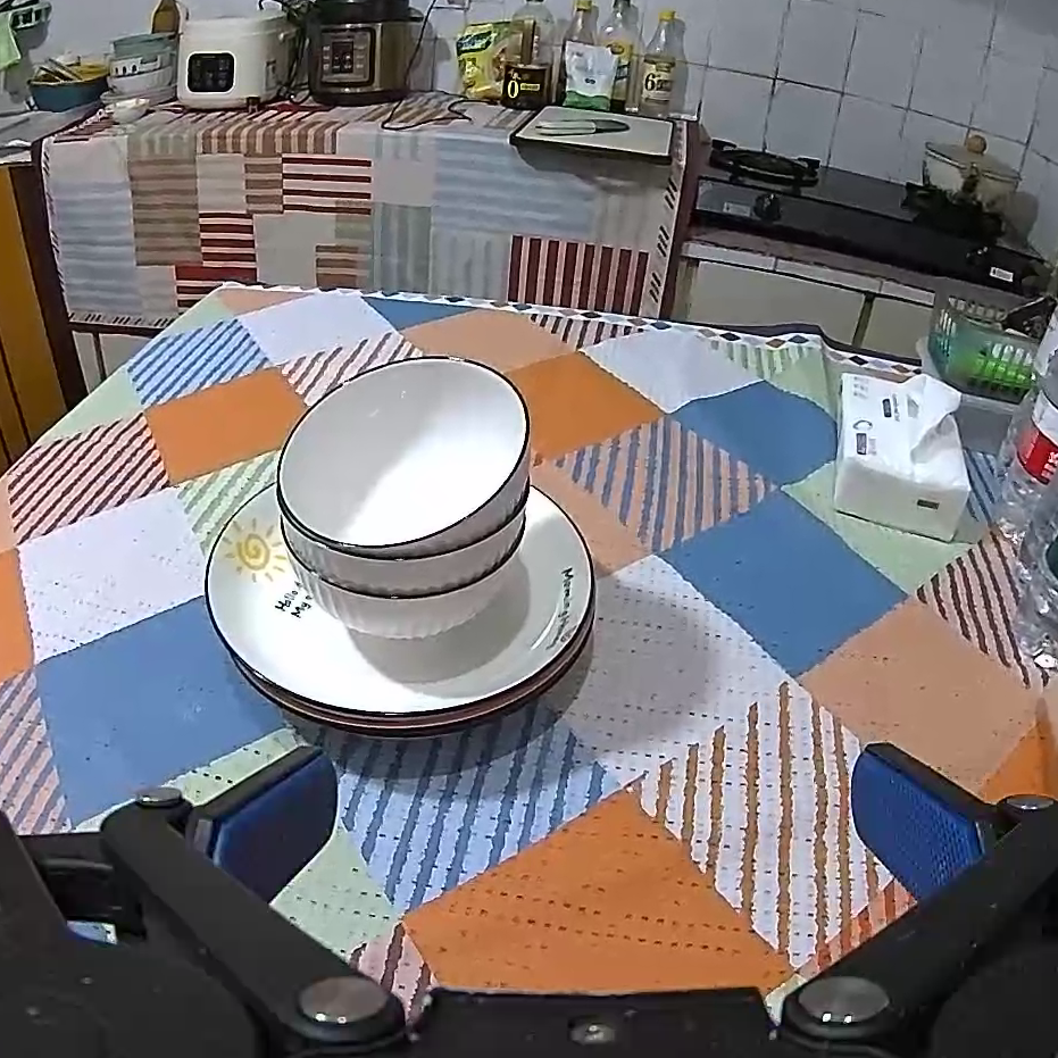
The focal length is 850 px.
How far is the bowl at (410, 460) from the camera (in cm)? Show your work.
Actual span ~ 11.7 cm
Opposite edges: (277, 478), (528, 441)
Span in the image = sqrt((528 - 277)**2 + (478 - 441)**2) = 254 px
Distance = focal length * actual span / span in the image = 850 * 11.7 / 254 = 39.2 cm
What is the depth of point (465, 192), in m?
1.410
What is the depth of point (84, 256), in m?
1.528
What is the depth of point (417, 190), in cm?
141.6
